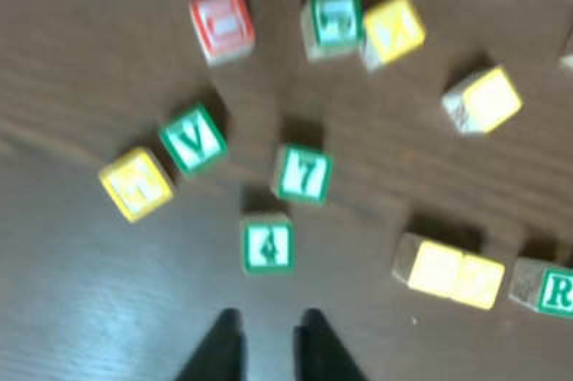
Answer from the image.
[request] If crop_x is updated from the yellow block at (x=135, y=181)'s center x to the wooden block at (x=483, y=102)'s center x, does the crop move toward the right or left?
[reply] Right
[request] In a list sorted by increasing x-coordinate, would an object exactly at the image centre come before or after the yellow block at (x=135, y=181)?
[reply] After
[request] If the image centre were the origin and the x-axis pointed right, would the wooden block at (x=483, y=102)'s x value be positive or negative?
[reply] Positive
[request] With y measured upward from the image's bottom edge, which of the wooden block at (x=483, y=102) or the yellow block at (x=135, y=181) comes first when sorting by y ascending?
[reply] The yellow block
